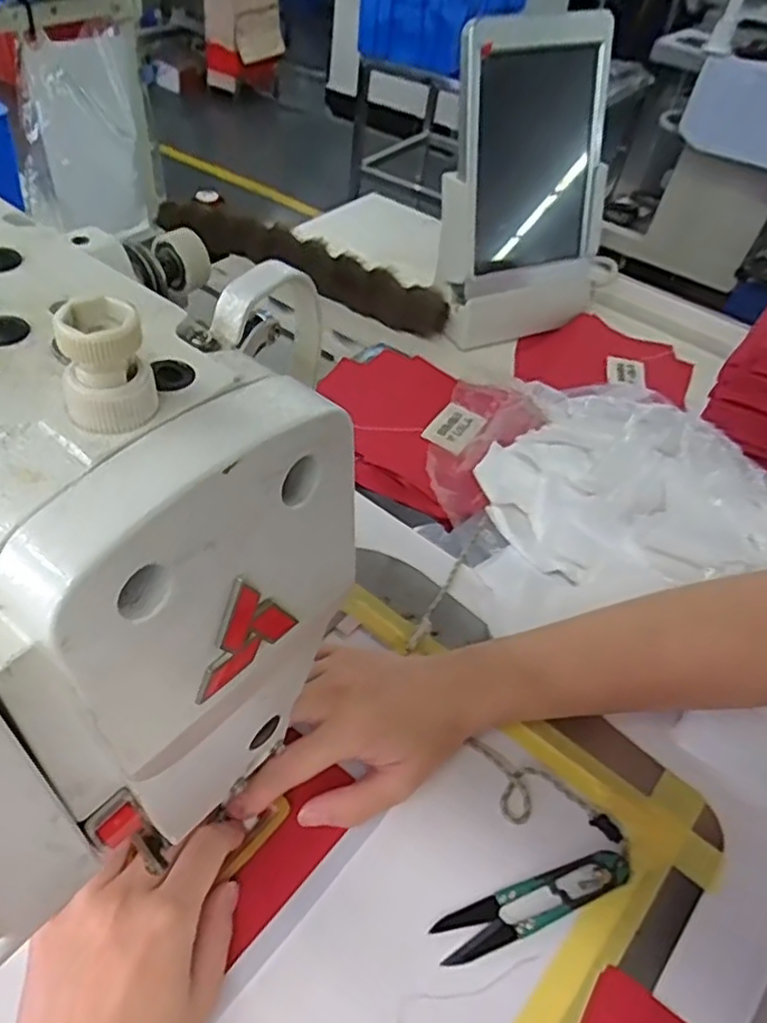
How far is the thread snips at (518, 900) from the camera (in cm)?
33.3
